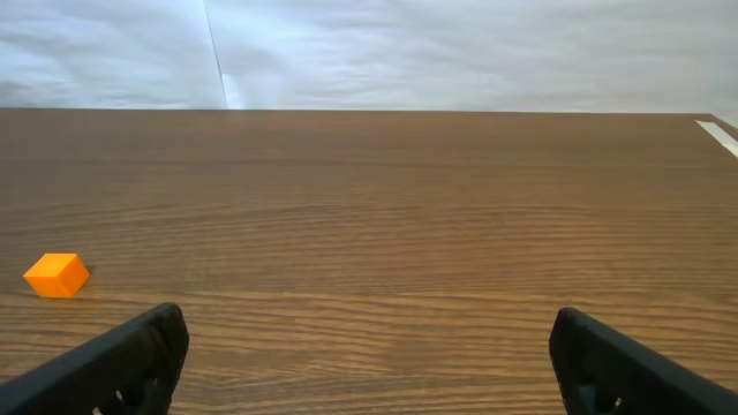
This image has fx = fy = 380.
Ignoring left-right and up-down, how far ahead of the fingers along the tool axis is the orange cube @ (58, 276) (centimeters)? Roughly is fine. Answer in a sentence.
To be level with the orange cube @ (58, 276), the gripper must still advance 16 centimeters.
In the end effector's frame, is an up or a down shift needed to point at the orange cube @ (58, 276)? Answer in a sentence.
For pointing at the orange cube @ (58, 276), the required vertical shift in the gripper's own frame is down.
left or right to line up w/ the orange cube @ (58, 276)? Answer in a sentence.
In this image, the orange cube @ (58, 276) sits on the gripper's left.
